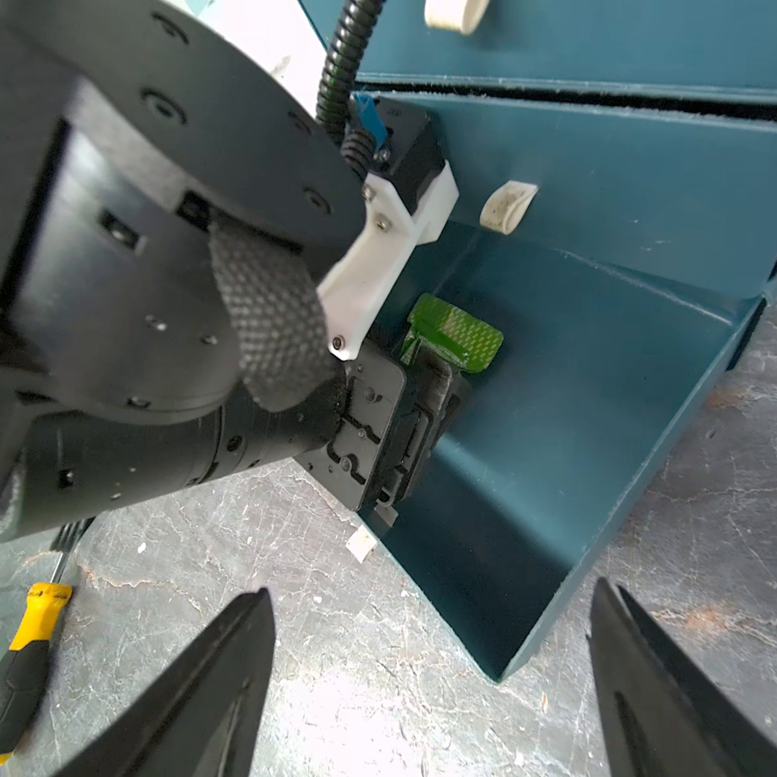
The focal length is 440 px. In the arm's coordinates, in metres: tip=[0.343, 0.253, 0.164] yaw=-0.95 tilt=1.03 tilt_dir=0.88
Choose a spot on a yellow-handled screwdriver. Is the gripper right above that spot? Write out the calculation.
Yellow-handled screwdriver: at (13, 691)
Spot straight below the gripper: (542, 640)
Offset right in the image ≈ -0.372 m
Offset up in the image ≈ -0.034 m
Image right, in the arm's axes = (cos(yaw), sin(yaw)) = (cos(-0.95), sin(-0.95)) = (0.582, -0.813)
Image up, in the arm's axes = (-sin(yaw), cos(yaw)) = (0.813, 0.582)
Move = offset right × image right + offset up × image up = -0.372 × (0.582, -0.813) + (-0.034) × (0.813, 0.582) = (-0.244, 0.283) m
Goal = tip + move = (0.343, 0.253) + (-0.244, 0.283) = (0.099, 0.536) m
Distance to move = √((-0.244)² + 0.283²) = 0.374 m
Lined up (within 0.02 m)? 0.374 ≥ 0.02, so no
